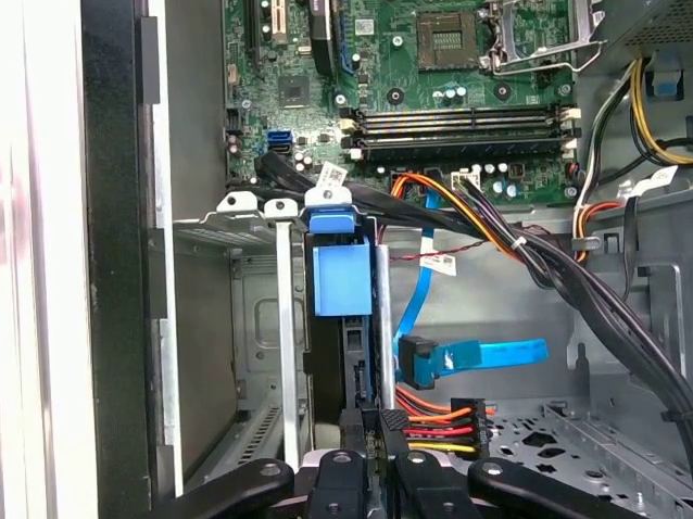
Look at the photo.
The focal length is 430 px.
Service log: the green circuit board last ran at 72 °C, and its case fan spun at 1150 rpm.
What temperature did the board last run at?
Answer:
The board last ran at 72 °C.
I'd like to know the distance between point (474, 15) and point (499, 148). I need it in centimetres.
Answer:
10.3
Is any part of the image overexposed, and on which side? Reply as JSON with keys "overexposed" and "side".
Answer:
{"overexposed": true, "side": "left"}
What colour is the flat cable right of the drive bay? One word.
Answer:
Blue
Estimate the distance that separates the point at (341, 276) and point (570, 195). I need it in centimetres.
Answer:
21.6
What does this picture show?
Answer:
A black gripper reaches into an open computer case with a green circuit board, bundled cables and a blue-tabbed drive bay.
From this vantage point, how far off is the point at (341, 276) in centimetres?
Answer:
16.1
